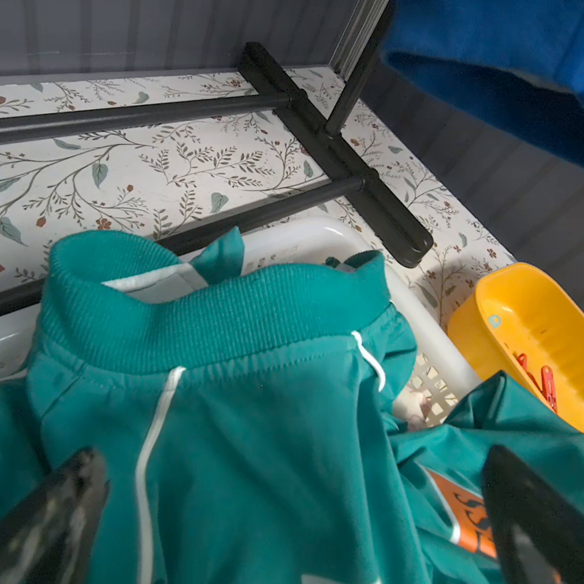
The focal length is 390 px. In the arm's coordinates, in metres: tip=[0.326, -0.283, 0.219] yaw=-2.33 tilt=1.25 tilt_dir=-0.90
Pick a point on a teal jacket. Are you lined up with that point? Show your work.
Teal jacket: pixel (229, 383)
Going straight down, the gripper lands at: (162, 564)
Offset right in the picture: about -0.005 m (measured parallel to the ground, though from here the point appears right of the landing spot)
Offset up in the picture: about 0.040 m
Picture right, in the arm's axes = (cos(yaw), sin(yaw)) = (cos(-2.33), sin(-2.33)) = (-0.688, -0.725)
Picture up, in the arm's axes = (-sin(yaw), cos(yaw)) = (0.725, -0.688)
Move = offset right * picture right + offset up * picture up = -0.005 * (-0.688, -0.725) + 0.040 * (0.725, -0.688) = (0.032, -0.024) m
New position = tip + move = (0.326, -0.283) + (0.032, -0.024) = (0.358, -0.307) m
Distance to move = sqrt(0.032^2 + (-0.024)^2) = 0.040 m
Lined up (within 0.02 m)? 0.040 >= 0.02, so no
